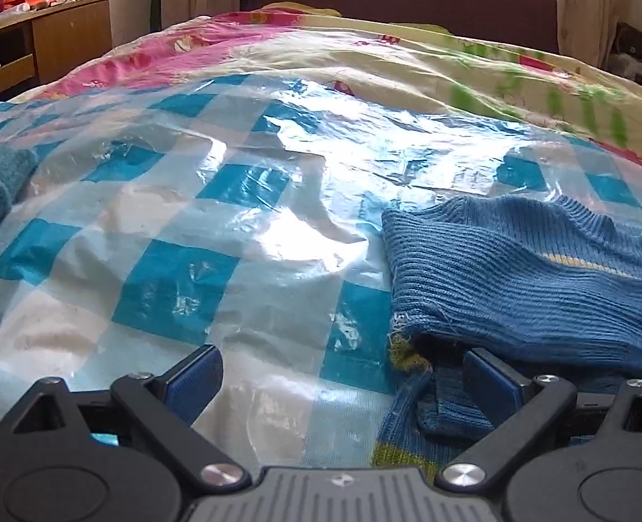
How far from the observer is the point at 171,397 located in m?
0.102

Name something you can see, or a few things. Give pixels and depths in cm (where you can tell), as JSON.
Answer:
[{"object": "floral quilt", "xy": [394, 44]}, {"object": "blue-checked plastic sheet", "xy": [206, 226], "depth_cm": 23.9}, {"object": "wooden TV stand", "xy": [6, 44]}, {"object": "small blue knit sweater", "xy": [560, 282], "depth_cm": 20.3}]

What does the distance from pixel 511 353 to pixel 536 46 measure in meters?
2.006

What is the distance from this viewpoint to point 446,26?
1.678m

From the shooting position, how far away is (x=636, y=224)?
0.283 m

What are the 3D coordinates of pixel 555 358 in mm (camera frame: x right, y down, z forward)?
(109, 46, 167)

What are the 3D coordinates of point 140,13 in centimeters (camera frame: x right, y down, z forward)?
(-101.0, -134.9, 180.9)

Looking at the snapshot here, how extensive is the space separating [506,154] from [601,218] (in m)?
0.136

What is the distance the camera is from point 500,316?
18.3 centimetres

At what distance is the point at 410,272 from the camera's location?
7.88 inches

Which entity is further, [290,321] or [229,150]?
[229,150]

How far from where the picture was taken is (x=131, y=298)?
0.195 metres

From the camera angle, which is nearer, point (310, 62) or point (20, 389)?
point (20, 389)

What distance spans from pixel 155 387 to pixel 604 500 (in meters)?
0.103

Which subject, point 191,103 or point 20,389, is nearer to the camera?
point 20,389

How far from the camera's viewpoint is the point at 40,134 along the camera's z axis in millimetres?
350

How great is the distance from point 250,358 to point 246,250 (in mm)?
70

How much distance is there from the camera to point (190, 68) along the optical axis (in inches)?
23.62
